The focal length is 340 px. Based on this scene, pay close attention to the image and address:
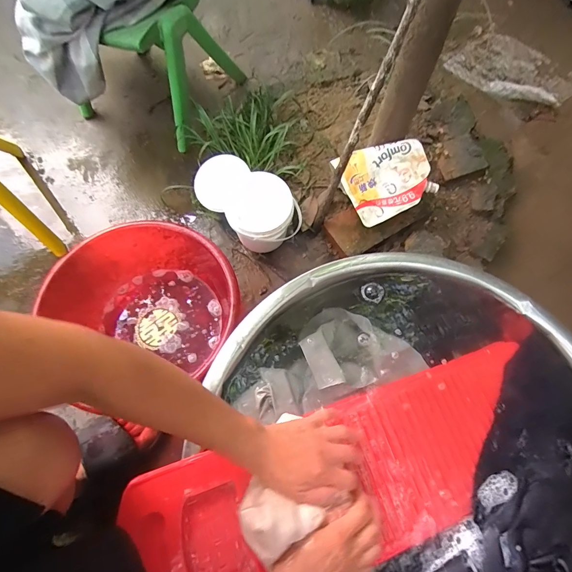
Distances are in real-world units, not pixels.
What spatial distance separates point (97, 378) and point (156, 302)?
456mm

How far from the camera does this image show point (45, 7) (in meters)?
0.599

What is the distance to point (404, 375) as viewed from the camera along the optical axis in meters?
0.542

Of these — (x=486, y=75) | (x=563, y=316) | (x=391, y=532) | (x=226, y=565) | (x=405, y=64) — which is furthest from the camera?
(x=486, y=75)

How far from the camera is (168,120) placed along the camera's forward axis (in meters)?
0.950

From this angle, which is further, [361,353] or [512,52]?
[512,52]

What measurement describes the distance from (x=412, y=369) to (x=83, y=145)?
0.942 m

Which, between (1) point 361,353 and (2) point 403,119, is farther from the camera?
(2) point 403,119

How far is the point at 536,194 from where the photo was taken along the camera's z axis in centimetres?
86.5

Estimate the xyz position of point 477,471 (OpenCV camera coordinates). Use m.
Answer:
(0.279, 0.270, 0.480)

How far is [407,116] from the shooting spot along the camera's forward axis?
2.315 ft

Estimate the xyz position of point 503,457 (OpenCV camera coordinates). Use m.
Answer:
(0.321, 0.253, 0.487)

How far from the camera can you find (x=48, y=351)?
10.17 inches

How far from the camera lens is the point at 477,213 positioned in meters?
0.789

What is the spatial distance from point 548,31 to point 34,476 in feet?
5.531

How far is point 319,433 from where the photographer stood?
42.6 cm

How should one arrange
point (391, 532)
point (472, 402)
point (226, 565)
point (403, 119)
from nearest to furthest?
point (226, 565) → point (391, 532) → point (472, 402) → point (403, 119)

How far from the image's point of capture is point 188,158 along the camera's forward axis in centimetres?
89.2

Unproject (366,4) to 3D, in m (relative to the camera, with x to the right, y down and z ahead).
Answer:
(0.263, -0.915, 1.132)

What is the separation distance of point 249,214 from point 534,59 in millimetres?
1028

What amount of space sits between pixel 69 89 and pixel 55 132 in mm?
222

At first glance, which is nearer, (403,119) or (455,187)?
(403,119)

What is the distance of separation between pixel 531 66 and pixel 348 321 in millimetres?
1033
